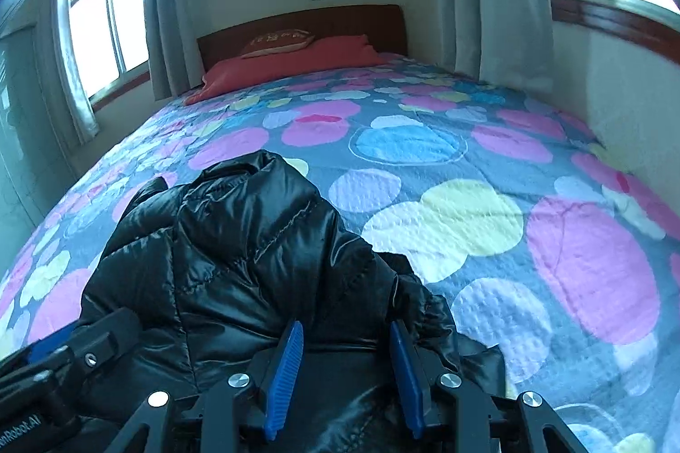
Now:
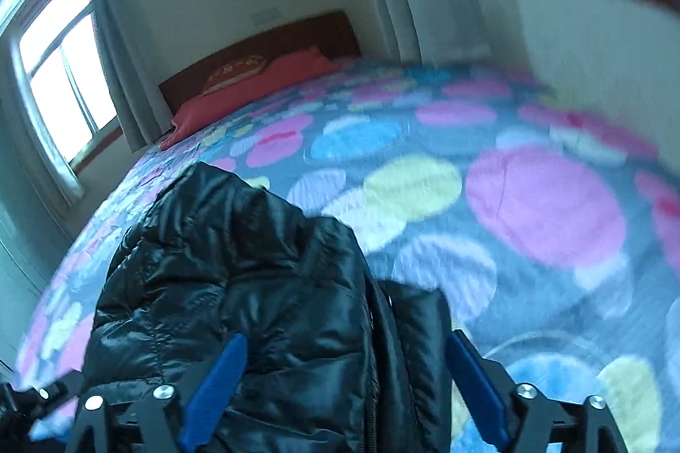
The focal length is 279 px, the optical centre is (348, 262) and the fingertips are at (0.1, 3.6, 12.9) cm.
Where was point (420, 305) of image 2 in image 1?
[482, 365]
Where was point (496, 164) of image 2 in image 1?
[556, 212]
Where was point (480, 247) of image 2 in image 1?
[539, 305]
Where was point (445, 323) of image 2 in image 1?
[501, 385]
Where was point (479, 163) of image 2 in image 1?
[540, 207]
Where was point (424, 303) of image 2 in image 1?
[486, 363]
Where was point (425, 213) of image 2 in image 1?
[487, 250]
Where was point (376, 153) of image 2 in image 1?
[434, 165]
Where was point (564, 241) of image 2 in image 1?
[611, 313]
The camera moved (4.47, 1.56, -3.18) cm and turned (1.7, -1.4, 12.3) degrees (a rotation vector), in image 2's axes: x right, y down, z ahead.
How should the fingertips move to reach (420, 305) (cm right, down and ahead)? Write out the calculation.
In image 1: (482, 365)
Lens distortion: too large to triangulate
Estimated depth ≈ 15.6 cm
Right of the camera = (x − centre x) × depth / focal length = (420 − 348) × 15.6 / 279 = 4.0 cm
Down from the camera = (y − centre y) × depth / focal length = (305 − 262) × 15.6 / 279 = 2.4 cm
From the fingertips = (right, down, depth) − fingertips = (4.0, 2.4, 15.6) − (0.1, 3.6, 12.9) = (3.9, -1.2, 2.7) cm
Between the fingers? no
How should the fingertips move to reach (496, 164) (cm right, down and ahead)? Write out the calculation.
In image 1: (556, 212)
Lens distortion: too large to triangulate
Estimated depth ≈ 24.8 cm
Right of the camera ≈ 15.4 cm
Down from the camera ≈ -10.2 cm
From the fingertips = (right, down, depth) − fingertips = (15.4, -10.2, 24.8) − (0.1, 3.6, 12.9) = (15.3, -13.8, 11.9) cm
Between the fingers? no
